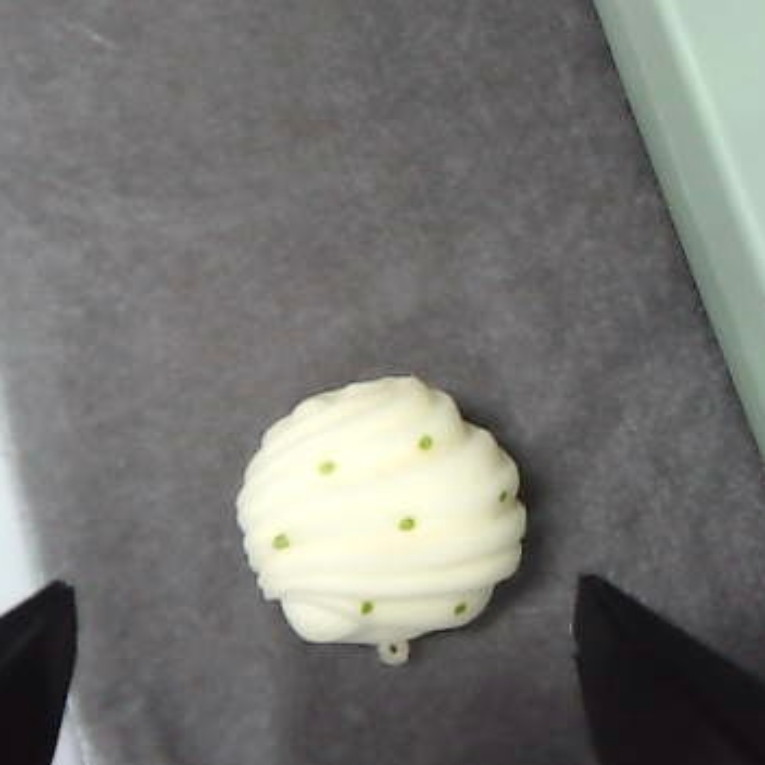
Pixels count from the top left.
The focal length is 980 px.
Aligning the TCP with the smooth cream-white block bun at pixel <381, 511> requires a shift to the right.
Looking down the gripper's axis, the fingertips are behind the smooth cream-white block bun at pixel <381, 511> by 5.9cm.
